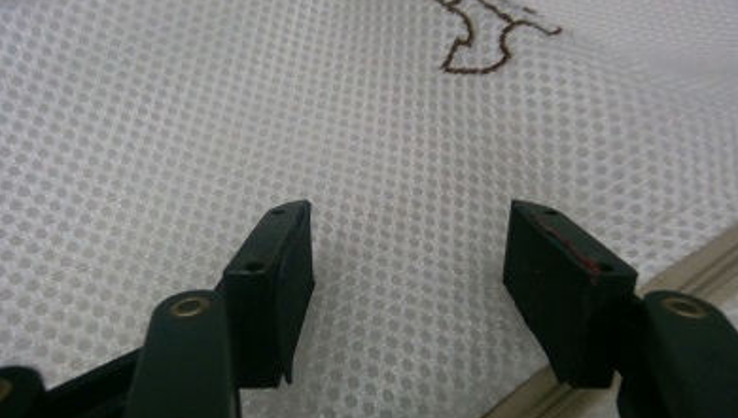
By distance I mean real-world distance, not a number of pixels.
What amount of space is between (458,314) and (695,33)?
16.7 centimetres

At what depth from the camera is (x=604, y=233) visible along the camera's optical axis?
131 mm

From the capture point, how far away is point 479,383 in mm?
117

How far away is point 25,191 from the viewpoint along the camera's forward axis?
0.134 meters

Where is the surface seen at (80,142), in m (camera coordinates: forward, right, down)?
(0.141, -0.100, -0.023)

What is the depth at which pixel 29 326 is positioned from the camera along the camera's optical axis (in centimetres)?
12.2

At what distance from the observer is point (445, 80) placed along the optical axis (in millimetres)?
165

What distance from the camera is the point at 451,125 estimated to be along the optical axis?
16.0 cm

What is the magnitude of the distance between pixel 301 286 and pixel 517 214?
0.052 meters

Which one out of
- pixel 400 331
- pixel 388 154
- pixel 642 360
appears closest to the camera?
pixel 642 360

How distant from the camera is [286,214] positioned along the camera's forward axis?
0.310ft

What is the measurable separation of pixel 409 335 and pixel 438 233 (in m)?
0.036

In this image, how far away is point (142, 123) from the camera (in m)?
0.147

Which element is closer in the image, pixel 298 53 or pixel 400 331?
pixel 400 331

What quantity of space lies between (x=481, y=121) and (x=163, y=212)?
0.120 metres

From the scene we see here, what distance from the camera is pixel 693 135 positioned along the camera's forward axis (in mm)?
148

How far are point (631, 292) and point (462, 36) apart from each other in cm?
13.2

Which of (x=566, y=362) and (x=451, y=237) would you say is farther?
(x=451, y=237)

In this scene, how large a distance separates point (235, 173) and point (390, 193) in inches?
2.21

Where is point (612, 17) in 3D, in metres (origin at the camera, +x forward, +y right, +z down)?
(0.181, 0.108, -0.085)

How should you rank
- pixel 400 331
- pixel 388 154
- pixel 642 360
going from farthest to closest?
pixel 388 154
pixel 400 331
pixel 642 360

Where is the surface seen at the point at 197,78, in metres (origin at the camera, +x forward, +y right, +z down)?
(0.155, -0.065, -0.049)
